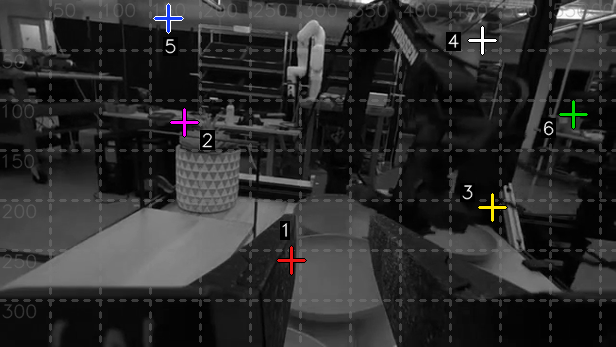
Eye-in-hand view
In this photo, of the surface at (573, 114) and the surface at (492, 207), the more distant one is the surface at (573, 114).
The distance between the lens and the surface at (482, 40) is 4.34m.
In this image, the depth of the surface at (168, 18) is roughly 4.04m.
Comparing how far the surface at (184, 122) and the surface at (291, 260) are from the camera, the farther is the surface at (184, 122).
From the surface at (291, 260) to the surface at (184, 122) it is 2.85m.
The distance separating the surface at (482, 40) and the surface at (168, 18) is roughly 4.29m.
